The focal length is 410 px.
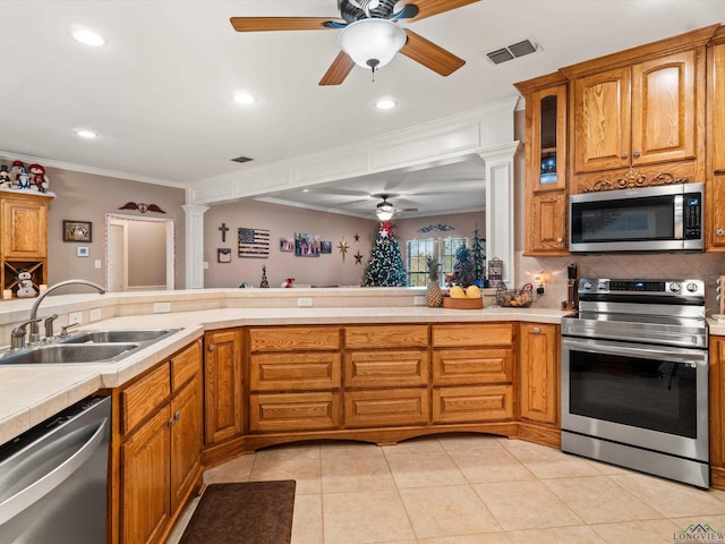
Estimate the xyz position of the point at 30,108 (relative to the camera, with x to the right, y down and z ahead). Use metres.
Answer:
(-2.91, -1.43, 3.59)

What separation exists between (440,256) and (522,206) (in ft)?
21.0

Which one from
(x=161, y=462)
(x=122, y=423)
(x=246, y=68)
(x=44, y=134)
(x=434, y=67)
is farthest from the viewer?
(x=44, y=134)

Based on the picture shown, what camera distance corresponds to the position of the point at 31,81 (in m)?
3.08

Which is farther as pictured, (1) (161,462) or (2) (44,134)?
(2) (44,134)

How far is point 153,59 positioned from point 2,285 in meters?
3.57

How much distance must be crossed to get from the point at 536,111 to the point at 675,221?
1.23 meters

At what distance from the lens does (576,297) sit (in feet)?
9.88

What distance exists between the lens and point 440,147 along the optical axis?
3885mm

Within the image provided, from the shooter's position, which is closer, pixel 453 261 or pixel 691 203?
pixel 691 203

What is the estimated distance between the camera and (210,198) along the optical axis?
6.28 metres

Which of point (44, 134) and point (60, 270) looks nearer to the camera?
point (44, 134)

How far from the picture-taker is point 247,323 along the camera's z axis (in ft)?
8.84

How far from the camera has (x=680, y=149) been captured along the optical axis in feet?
8.28

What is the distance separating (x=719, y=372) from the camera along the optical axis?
7.35 feet

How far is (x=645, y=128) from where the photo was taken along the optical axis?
264cm

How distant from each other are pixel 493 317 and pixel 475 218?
6592 mm

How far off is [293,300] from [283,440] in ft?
3.49

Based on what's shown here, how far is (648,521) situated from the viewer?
1962 mm

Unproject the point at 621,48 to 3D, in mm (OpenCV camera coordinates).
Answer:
(1665, -1440, 2639)

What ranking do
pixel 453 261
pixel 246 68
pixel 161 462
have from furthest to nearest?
pixel 453 261, pixel 246 68, pixel 161 462

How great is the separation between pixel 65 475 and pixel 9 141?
16.5ft

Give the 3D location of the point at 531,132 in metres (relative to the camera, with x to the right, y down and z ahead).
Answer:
(1.28, -1.06, 3.11)
